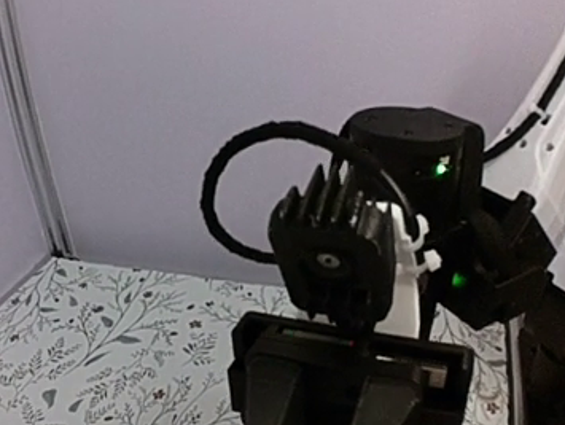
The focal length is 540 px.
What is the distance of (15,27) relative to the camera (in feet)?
2.45

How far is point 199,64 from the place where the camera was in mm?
705

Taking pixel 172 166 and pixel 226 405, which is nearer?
pixel 226 405

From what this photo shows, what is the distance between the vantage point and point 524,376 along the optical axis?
54.4 cm

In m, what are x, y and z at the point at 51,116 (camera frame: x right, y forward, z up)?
(-0.371, 0.813, 0.153)

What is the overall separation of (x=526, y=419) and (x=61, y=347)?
0.56 m

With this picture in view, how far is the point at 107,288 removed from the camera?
0.77 metres

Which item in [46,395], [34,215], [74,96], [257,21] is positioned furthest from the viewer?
[34,215]

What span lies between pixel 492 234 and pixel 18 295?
71.8cm

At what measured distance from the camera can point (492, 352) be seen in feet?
1.96

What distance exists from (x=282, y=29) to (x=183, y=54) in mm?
144

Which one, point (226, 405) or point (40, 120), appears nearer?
point (226, 405)

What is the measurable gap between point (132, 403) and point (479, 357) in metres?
0.40

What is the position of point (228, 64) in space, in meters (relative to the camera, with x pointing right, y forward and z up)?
(-0.070, 0.694, 0.195)

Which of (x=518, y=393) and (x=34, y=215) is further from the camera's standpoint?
(x=34, y=215)

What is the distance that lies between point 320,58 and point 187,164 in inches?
10.11

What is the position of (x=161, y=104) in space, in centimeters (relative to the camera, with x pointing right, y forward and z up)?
(-17.1, 74.9, 15.4)

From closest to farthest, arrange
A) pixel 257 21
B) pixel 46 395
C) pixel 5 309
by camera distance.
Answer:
1. pixel 46 395
2. pixel 257 21
3. pixel 5 309

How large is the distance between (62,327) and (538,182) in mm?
625

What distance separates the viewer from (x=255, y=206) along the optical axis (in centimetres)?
78.6

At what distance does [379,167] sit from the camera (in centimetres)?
16.8

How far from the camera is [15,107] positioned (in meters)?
0.79

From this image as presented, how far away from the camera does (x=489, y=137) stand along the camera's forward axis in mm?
645
